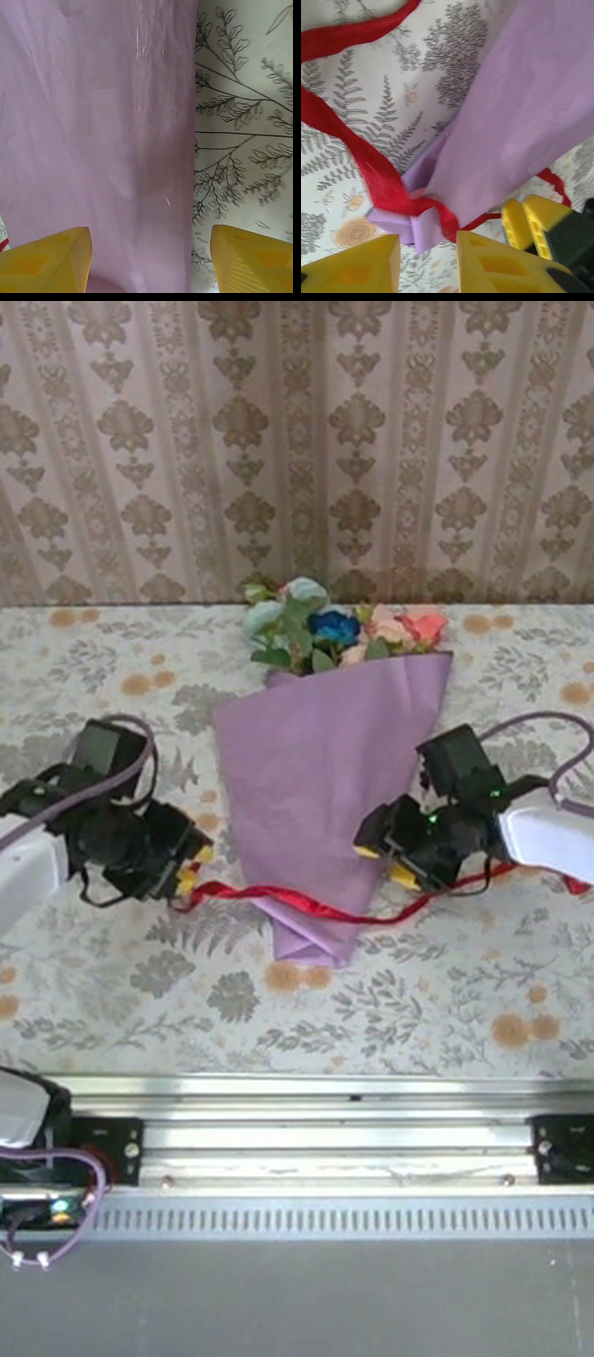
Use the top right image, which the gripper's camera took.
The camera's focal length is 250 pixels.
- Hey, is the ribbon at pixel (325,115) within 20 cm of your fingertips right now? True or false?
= True
